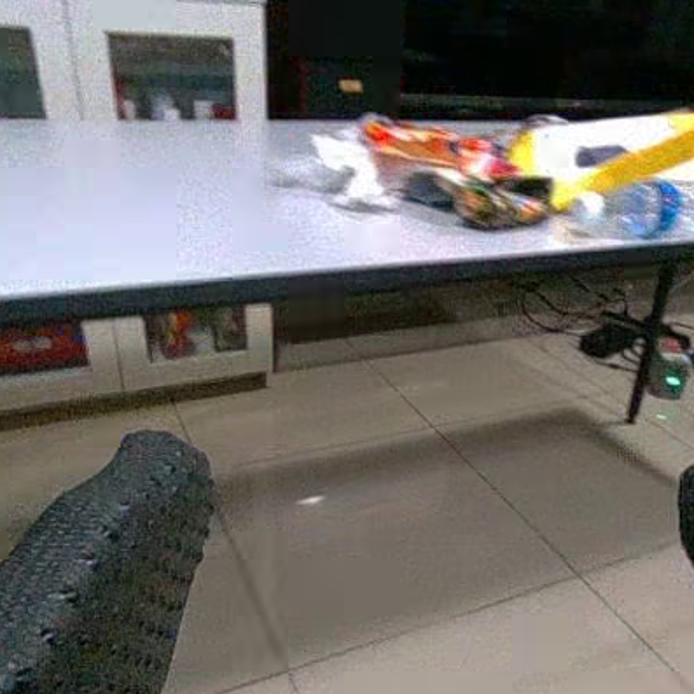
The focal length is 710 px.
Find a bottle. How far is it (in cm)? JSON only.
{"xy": [651, 208], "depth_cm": 61.6}
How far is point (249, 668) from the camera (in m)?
1.017
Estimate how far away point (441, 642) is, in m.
1.079
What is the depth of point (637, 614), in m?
1.151
